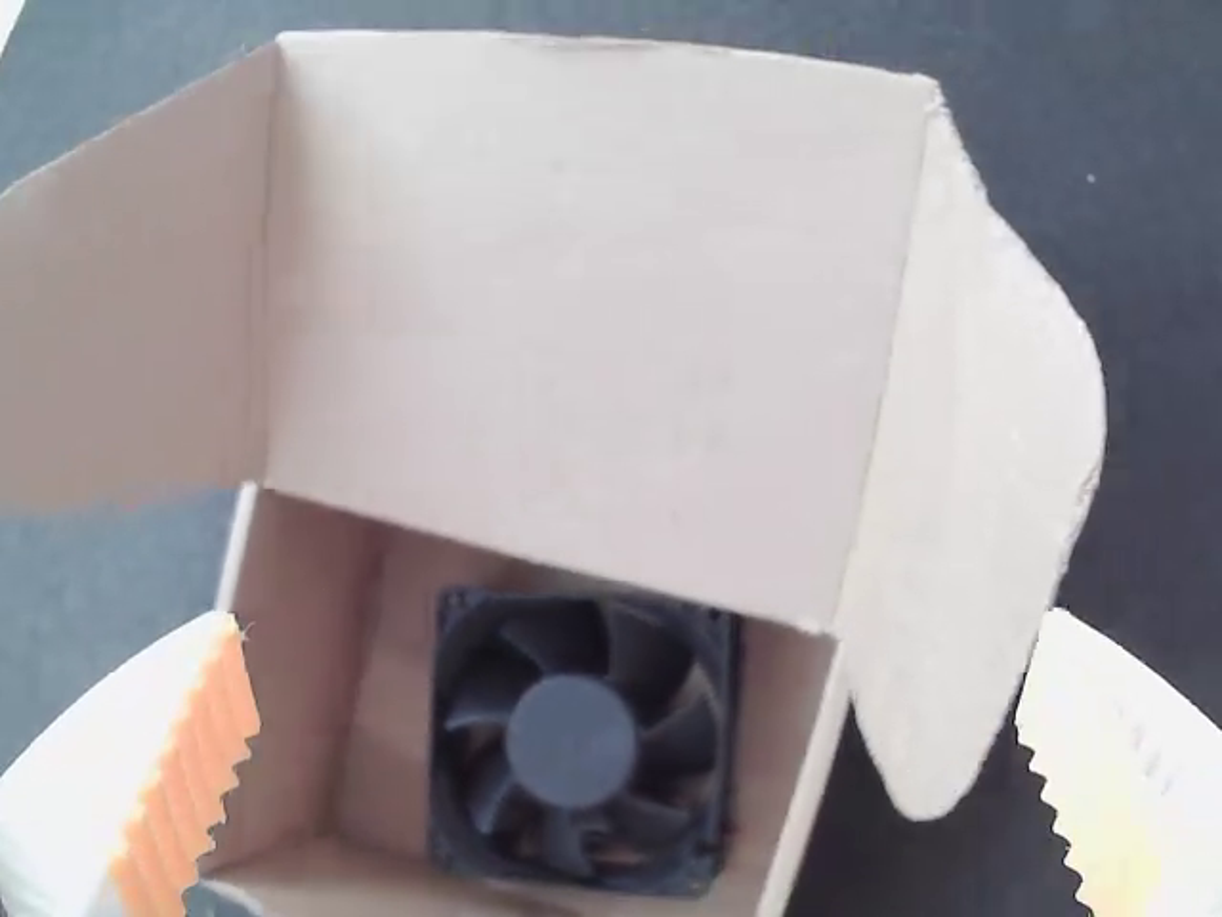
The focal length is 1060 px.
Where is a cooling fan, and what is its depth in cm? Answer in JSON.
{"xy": [583, 711], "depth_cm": 31.4}
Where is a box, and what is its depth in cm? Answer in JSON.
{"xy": [531, 314], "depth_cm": 24.0}
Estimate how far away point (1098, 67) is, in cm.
32.6
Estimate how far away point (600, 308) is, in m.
0.234
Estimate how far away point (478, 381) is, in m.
0.250
